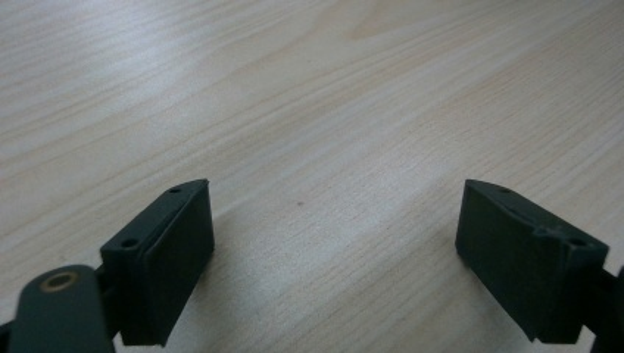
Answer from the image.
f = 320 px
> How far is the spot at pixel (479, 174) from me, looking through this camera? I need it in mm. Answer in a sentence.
The spot at pixel (479, 174) is at a depth of 122 millimetres.
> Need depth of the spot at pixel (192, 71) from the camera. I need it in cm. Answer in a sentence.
Measured from the camera, the spot at pixel (192, 71) is 14.2 centimetres away.
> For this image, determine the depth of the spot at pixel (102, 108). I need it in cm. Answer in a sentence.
The spot at pixel (102, 108) has a depth from the camera of 13.1 centimetres.
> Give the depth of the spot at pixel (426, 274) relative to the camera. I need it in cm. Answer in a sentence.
From the viewpoint of this photo, the spot at pixel (426, 274) is 10.4 centimetres away.
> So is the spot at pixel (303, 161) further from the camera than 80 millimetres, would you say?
Yes.
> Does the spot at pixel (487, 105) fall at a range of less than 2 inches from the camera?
No.
